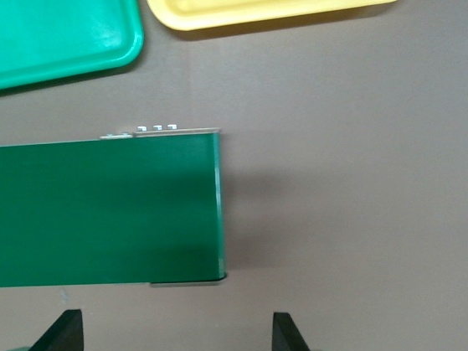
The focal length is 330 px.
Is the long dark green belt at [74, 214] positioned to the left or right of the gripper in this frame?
For the long dark green belt at [74, 214], it's left.
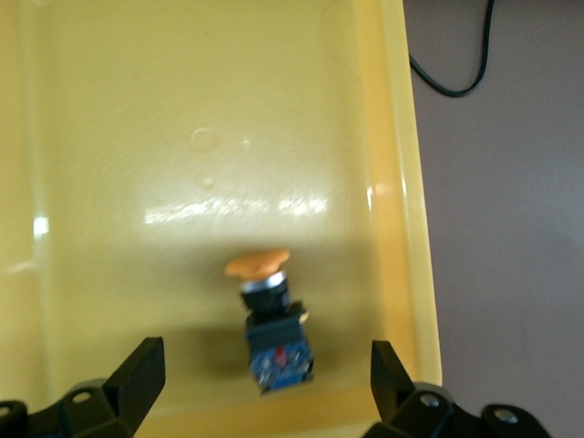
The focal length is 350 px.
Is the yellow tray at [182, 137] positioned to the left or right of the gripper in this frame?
For the yellow tray at [182, 137], it's left.
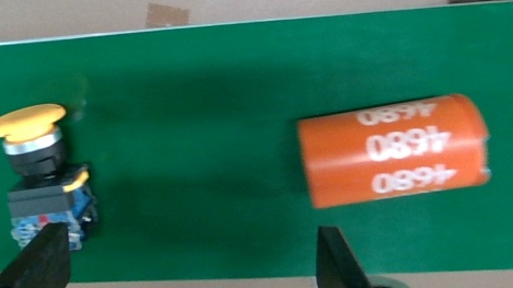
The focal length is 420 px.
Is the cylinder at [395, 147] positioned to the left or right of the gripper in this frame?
For the cylinder at [395, 147], it's right.
